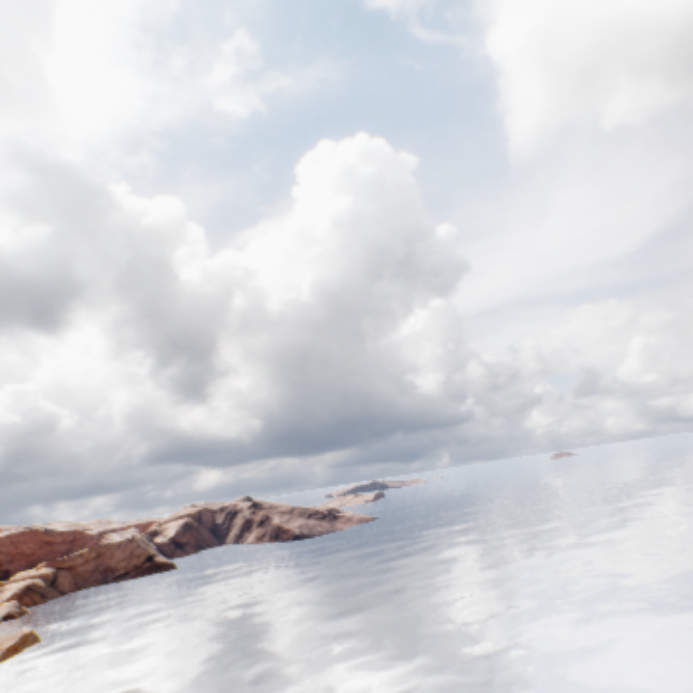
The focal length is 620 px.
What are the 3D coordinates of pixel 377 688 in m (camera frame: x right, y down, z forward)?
(1.93, 21.29, 35.19)

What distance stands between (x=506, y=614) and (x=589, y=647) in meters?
11.1

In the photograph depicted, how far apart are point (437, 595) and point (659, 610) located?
2207 cm

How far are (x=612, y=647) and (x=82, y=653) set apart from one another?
4971cm

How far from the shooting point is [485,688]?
1264 inches

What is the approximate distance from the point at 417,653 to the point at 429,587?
69.1 feet

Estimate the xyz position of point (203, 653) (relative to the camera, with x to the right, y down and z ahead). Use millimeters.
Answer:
(-12145, 26595, 50456)

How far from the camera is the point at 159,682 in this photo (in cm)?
4434

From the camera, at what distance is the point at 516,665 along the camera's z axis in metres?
34.8

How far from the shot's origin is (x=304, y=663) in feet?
141

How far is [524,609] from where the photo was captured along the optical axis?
46.8 m

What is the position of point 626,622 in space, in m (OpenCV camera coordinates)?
(19.55, 19.34, 38.90)

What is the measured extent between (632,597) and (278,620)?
3291cm

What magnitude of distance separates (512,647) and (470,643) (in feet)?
11.7

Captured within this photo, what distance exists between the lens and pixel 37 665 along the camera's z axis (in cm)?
5685

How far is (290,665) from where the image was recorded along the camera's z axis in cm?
4298

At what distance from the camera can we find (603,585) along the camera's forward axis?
4953 cm

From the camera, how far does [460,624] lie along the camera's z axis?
4554cm
